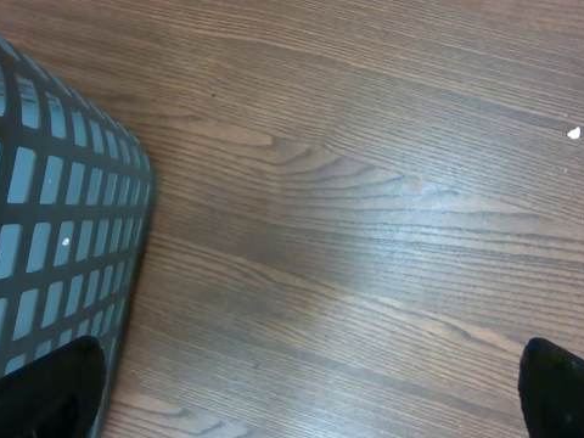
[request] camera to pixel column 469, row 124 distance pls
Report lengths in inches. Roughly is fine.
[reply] Its depth is about 15 inches.
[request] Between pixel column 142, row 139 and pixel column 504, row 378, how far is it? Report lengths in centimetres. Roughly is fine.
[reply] ~43 centimetres
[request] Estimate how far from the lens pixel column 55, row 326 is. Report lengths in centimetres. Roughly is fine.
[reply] Around 26 centimetres.
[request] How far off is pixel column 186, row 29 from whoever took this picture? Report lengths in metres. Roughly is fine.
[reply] 0.40 metres from the camera.
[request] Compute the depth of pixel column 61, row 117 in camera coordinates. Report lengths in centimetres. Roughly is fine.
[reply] 23 centimetres from the camera.
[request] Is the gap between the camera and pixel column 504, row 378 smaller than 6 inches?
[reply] No.
